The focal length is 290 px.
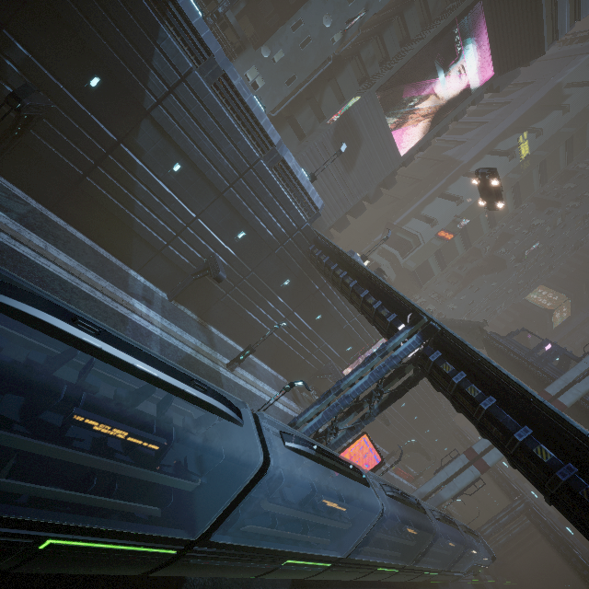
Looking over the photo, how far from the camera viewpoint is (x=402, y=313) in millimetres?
15297

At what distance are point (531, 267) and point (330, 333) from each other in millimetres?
56911

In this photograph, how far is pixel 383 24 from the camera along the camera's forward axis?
32.5 m

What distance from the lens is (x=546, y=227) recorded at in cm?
6041

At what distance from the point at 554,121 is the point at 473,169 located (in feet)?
48.5

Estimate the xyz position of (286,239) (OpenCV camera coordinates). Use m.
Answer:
(-0.64, -4.49, 24.14)

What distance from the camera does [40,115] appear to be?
14930 mm

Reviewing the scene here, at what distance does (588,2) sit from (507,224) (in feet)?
131

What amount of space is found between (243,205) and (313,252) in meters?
6.72

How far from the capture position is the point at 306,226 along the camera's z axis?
23.9 m

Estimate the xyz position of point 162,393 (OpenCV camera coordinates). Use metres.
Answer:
(-6.17, 4.62, 13.75)

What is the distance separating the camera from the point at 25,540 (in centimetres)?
570

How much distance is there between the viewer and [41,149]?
16.1 m

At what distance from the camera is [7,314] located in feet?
15.2

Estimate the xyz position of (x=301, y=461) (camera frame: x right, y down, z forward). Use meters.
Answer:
(0.26, 6.37, 11.23)

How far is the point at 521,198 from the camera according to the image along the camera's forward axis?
55.2 metres

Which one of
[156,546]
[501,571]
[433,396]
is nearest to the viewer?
[156,546]

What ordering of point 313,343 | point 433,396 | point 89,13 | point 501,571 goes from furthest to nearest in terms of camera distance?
point 501,571
point 433,396
point 313,343
point 89,13

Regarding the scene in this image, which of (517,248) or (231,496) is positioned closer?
(231,496)

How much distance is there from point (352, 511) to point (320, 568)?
2.81m

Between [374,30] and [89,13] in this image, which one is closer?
[89,13]

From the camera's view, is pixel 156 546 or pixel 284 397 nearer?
pixel 156 546

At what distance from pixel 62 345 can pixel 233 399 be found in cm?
1084
